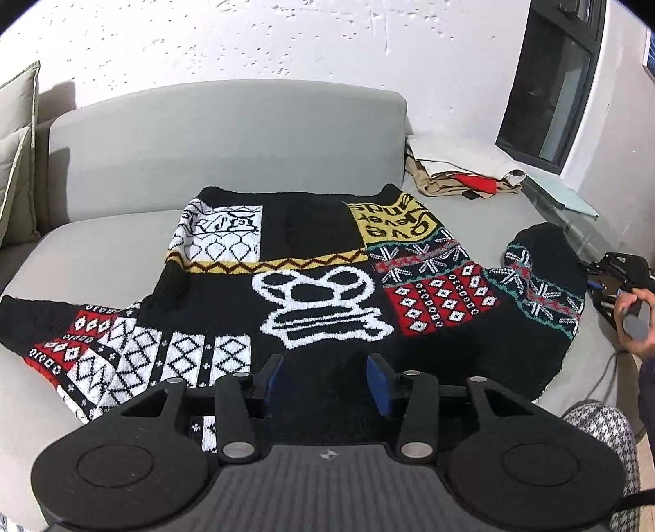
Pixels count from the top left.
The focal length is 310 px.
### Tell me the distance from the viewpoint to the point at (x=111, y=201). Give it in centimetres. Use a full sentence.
In camera coordinates, the point at (x=111, y=201) has a depth of 50.9 cm.

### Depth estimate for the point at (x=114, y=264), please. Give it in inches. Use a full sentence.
The range from the camera to the point at (x=114, y=264) is 15.9 in.

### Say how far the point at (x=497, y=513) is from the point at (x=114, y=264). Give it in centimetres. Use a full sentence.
The distance separating the point at (x=497, y=513) and the point at (x=114, y=264) is roughly 53.7 cm.

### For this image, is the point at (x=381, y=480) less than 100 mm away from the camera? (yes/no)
Yes

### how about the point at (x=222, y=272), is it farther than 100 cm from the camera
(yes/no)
No

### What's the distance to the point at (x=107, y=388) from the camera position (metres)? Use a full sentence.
Seen from the camera, the point at (x=107, y=388) lies at a depth of 0.232 m.

